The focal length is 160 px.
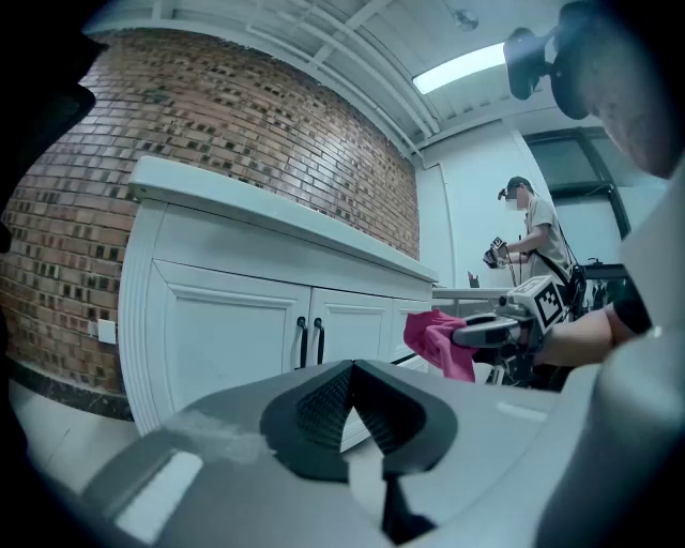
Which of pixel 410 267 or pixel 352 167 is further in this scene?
pixel 352 167

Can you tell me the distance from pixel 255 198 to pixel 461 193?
2040mm

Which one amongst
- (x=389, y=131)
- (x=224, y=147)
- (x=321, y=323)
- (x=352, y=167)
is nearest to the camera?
(x=321, y=323)

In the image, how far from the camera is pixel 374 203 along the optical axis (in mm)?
1244

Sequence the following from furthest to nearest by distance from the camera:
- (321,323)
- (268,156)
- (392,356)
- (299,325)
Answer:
(268,156) > (392,356) > (321,323) > (299,325)

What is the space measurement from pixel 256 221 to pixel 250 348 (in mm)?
224

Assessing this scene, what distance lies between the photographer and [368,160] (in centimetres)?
123.8

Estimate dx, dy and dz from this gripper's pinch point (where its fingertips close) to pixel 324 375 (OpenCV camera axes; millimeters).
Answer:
(-20, 3, -27)

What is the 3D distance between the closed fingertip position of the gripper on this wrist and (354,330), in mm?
309

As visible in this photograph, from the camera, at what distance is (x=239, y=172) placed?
61.2cm

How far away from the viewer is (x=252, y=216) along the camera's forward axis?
0.235 meters

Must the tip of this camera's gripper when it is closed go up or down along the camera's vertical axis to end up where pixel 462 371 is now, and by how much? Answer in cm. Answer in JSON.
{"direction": "down", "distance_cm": 8.2}

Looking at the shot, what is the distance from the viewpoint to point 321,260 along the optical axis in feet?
1.154

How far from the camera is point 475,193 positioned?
4.375ft

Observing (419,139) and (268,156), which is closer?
(268,156)

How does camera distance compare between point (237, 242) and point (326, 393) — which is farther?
point (237, 242)

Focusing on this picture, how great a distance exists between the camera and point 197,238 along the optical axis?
0.200 metres

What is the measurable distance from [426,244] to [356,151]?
1.175m

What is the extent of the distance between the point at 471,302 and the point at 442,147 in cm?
201.3

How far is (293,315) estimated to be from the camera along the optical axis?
30.6 cm

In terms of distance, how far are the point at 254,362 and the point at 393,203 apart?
5.171 ft

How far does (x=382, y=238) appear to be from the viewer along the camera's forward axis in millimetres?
1281

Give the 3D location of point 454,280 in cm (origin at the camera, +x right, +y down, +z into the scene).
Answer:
(105.8, 5.2, 139.9)

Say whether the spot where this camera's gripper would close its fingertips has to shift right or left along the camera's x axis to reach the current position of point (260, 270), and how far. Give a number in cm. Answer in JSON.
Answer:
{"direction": "left", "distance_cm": 15.9}

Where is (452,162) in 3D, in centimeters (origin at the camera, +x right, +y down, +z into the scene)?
(131.3, -140.2, 153.2)

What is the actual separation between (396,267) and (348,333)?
0.257 meters

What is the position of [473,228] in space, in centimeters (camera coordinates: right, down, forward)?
(127.9, -47.2, 133.4)
